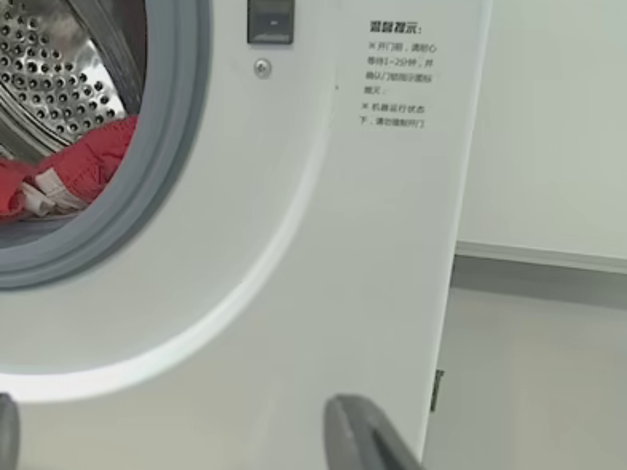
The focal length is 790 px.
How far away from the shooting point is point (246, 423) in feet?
1.476

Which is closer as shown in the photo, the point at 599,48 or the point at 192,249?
the point at 192,249

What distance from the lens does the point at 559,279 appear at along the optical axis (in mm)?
1177

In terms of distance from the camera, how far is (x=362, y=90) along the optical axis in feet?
1.218

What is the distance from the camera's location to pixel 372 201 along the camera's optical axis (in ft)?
1.276

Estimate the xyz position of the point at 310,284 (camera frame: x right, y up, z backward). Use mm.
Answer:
(-3, -25, -409)

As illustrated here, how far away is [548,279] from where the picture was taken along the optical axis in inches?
46.36

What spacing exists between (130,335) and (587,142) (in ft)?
2.245

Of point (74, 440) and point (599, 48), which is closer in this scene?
point (74, 440)

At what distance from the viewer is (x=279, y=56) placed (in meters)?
0.388

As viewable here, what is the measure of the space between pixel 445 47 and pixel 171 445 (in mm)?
263

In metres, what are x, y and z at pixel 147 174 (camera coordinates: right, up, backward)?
(-0.087, 0.032, -0.415)

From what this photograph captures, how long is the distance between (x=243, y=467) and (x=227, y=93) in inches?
8.54

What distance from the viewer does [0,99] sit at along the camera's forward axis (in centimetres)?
78.0

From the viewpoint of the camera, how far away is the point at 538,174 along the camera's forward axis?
1012 millimetres

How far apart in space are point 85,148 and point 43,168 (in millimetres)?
32

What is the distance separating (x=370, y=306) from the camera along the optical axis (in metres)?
0.410

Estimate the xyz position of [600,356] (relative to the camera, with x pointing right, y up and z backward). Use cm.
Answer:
(32.8, -14.5, -98.9)

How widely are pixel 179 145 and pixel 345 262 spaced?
0.102 meters

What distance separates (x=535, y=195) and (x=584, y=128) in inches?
3.45
